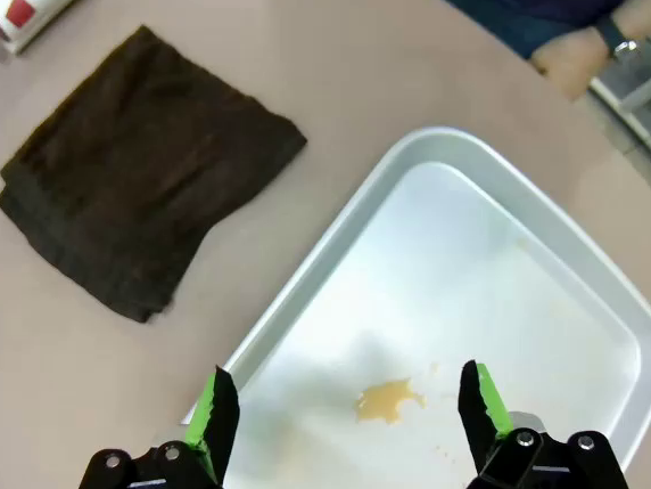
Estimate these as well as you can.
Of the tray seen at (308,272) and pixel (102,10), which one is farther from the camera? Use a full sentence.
Comparing how far pixel (102,10) and the tray seen at (308,272) are from the camera, the farther is pixel (102,10).
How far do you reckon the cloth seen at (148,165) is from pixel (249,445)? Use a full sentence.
The real-world distance between the cloth seen at (148,165) and pixel (249,445) is approximately 0.181 m.
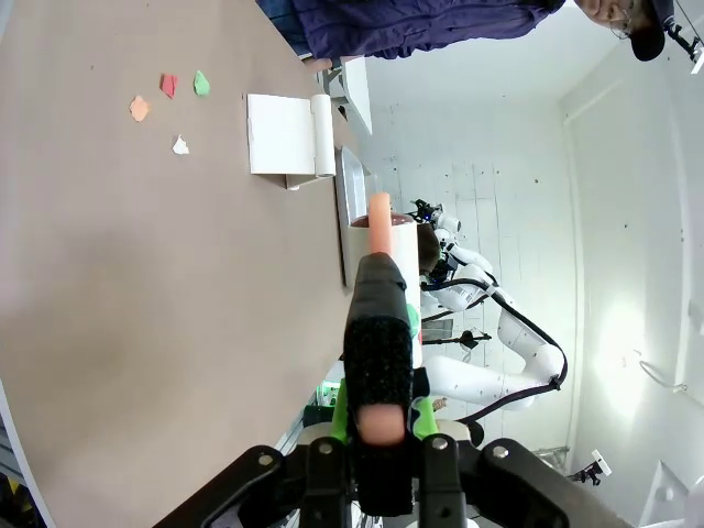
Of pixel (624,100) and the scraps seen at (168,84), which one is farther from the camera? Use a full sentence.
Comparing how far the scraps seen at (168,84) and pixel (624,100) are from the camera, the farther is pixel (624,100).
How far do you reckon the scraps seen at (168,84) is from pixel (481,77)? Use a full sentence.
The real-world distance between the scraps seen at (168,84) and pixel (481,77) is approximately 3.762 m.
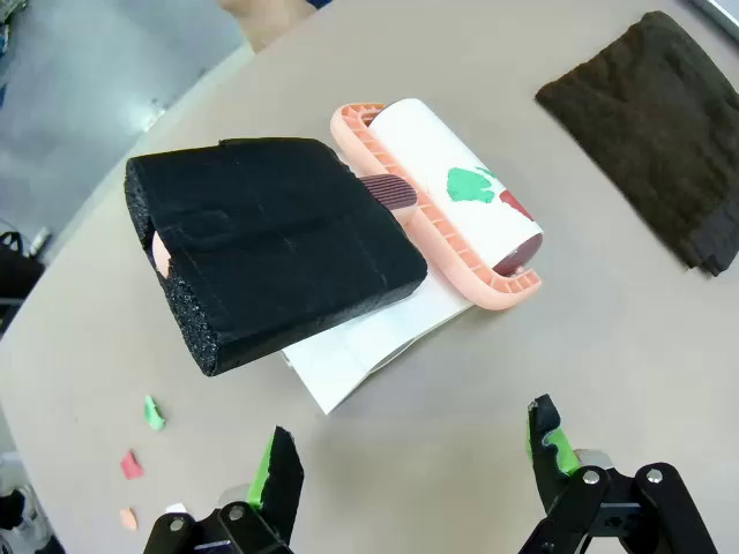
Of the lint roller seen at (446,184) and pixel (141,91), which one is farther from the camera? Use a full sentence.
Comparing how far pixel (141,91) and the lint roller seen at (446,184) are from the camera, the farther is pixel (141,91).
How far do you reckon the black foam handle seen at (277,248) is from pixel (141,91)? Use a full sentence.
The real-world distance between the black foam handle seen at (277,248) and pixel (141,91) is approximately 1.518 m.
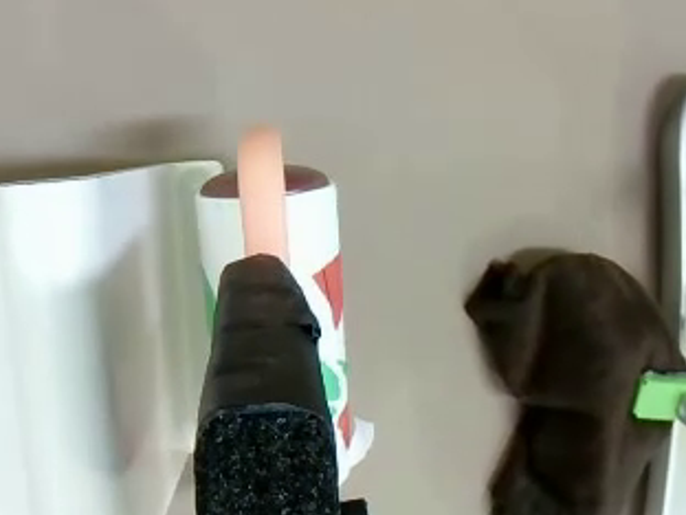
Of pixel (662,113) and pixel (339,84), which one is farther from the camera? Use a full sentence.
Comparing how far pixel (339,84) and pixel (662,113) are from the camera, the farther is pixel (662,113).
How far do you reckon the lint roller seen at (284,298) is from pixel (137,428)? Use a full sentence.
The real-world distance between the lint roller seen at (284,298) and pixel (137,428) is approximately 0.070 m.
